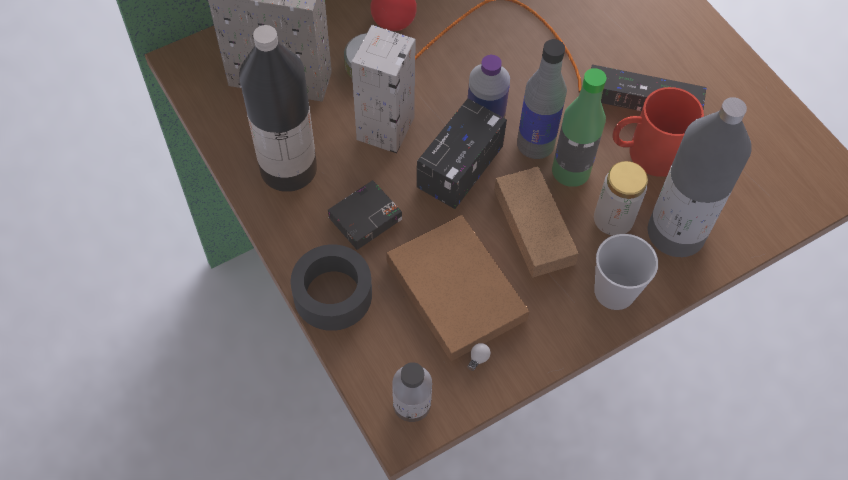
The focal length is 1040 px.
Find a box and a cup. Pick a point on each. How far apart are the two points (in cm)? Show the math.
Box: pixel (535, 222), depth ≈ 151.8 cm
Cup: pixel (623, 269), depth ≈ 150.2 cm
Gap in the image plane ≈ 14.3 cm
Depth gap = 151.8 - 150.2 = 1.6 cm
Straight-line distance = √(gap in the image plane² + depth gap²) = √(14.3² + 1.6²) = 14.4 cm
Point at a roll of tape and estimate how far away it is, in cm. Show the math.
Pixel: (331, 263)
Opposite edges: (326, 245), (337, 329)
Apparent size = √((337 - 326)² + (329 - 245)²) = 85 px
Actual size ≈ 12.2 cm
Depth = focal length · actual size / apparent size = 1040 · 12.2 / 85 = 149.3 cm
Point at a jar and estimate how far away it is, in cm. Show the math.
Pixel: (620, 198)
Opposite edges: (601, 192), (640, 205)
Apparent size = √((640 - 601)² + (205 - 192)²) = 41 px
Actual size ≈ 5.8 cm
Depth = focal length · actual size / apparent size = 1040 · 5.8 / 41 = 147.1 cm
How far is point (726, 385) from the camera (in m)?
2.260
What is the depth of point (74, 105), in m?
2.596
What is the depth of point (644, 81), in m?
1.647
